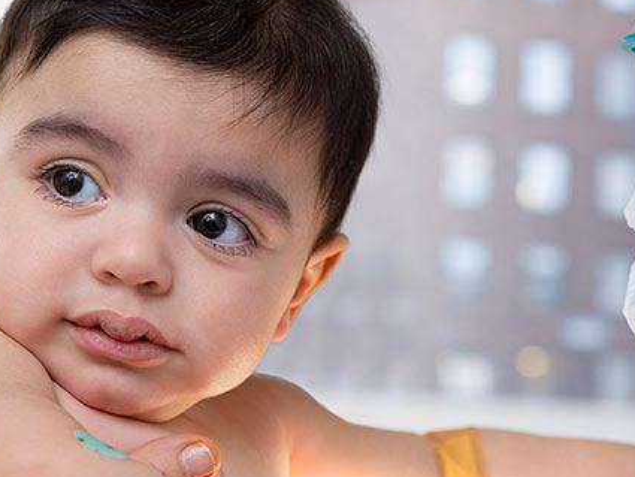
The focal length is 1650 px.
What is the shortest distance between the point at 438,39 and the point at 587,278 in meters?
0.56

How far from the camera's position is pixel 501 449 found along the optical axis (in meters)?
1.56

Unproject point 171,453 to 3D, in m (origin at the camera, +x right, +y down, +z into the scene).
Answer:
(-0.10, 0.16, 1.24)

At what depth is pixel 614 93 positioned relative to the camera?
3220mm

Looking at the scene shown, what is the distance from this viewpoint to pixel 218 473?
1380 millimetres

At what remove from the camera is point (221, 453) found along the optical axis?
1.42 metres

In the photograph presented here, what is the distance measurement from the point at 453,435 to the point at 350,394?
62.5 inches

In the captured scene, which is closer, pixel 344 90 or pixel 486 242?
pixel 344 90

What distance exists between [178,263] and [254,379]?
0.29 metres

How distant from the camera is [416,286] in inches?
125

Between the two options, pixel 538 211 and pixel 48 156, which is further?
pixel 538 211

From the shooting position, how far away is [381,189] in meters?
3.14

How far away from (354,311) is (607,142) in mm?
598

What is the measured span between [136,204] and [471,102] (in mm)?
1953

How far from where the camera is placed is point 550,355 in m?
3.24

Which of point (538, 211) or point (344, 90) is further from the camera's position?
point (538, 211)

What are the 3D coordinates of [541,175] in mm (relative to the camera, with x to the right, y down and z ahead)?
(439, -122, 3197)

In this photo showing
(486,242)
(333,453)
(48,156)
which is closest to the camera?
(48,156)

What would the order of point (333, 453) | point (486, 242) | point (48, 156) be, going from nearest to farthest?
point (48, 156) < point (333, 453) < point (486, 242)

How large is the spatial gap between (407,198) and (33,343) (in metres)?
1.90

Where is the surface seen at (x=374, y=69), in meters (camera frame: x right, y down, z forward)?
(0.05, -0.15, 1.45)

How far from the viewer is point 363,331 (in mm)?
3164

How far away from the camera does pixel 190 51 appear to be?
50.1 inches
